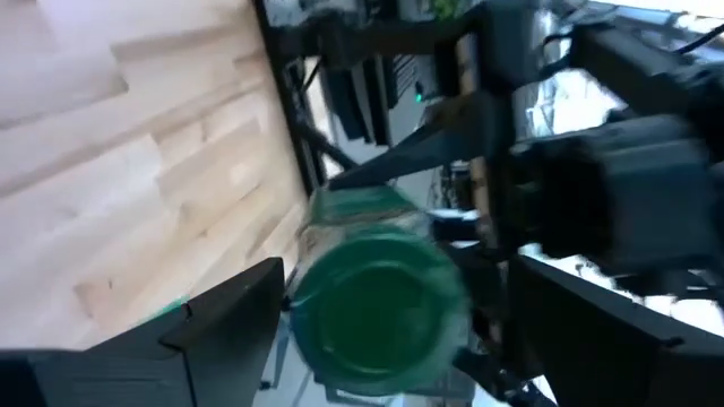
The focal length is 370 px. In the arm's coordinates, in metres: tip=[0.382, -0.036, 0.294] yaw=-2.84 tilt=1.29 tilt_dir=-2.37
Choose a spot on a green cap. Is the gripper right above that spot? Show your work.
Green cap: pixel (380, 303)
Going straight down, the gripper lands: left of the picture
Offset right in the picture ≈ -0.010 m (measured in the arm's xy plane; from this camera angle, the point appears right of the landing spot)
Offset up in the picture ≈ -0.008 m
Picture right, in the arm's axes = (cos(yaw), sin(yaw)) = (cos(-2.84), sin(-2.84)) = (-0.955, -0.297)
Picture up, in the arm's axes = (-sin(yaw), cos(yaw)) = (0.297, -0.955)
Move = offset right × picture right + offset up × picture up = -0.010 × (-0.955, -0.297) + (-0.008) × (0.297, -0.955) = (0.007, 0.011) m
Target = tip + move = (0.382, -0.036) + (0.007, 0.011) = (0.389, -0.025) m
Length of the move = √(0.007² + 0.011²) = 0.013 m
Lined up (within 0.02 m)? 0.013 < 0.02, so yes
